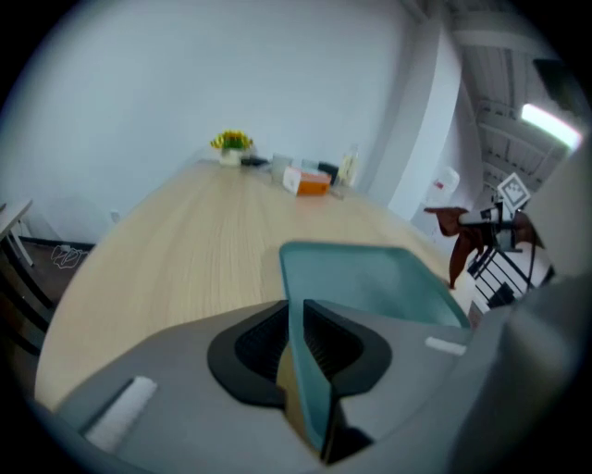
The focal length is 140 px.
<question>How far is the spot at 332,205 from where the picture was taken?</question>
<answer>462 millimetres.</answer>
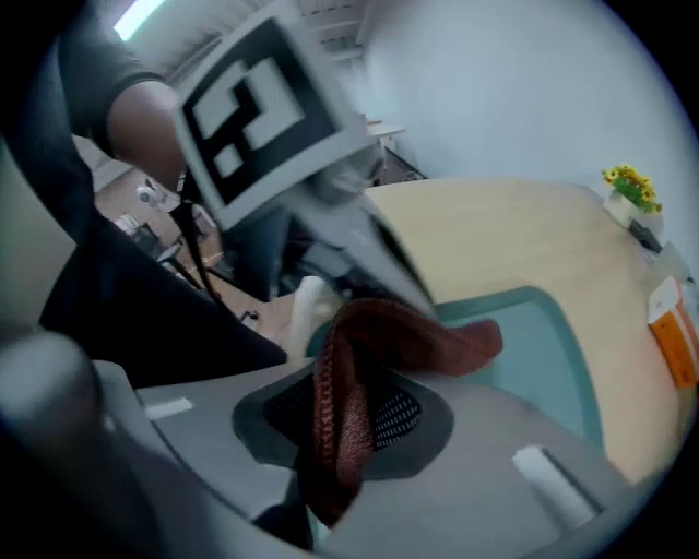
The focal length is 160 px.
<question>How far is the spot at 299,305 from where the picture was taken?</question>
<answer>184 millimetres.</answer>
